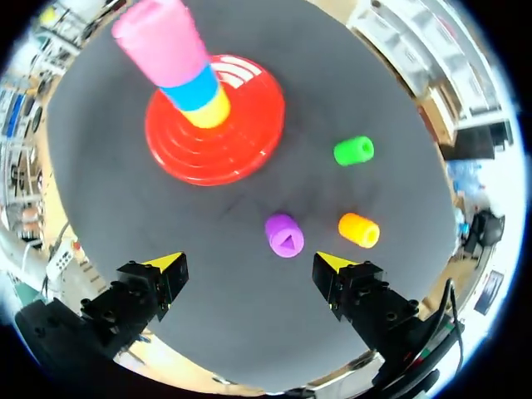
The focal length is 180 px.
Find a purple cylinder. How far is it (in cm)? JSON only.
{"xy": [283, 232], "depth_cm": 15.6}
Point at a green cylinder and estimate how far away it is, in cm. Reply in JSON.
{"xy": [357, 150], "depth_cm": 15.4}
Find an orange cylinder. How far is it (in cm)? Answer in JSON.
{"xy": [357, 229], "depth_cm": 17.1}
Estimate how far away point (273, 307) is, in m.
0.220
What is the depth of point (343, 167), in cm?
20.7
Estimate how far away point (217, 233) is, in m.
0.210
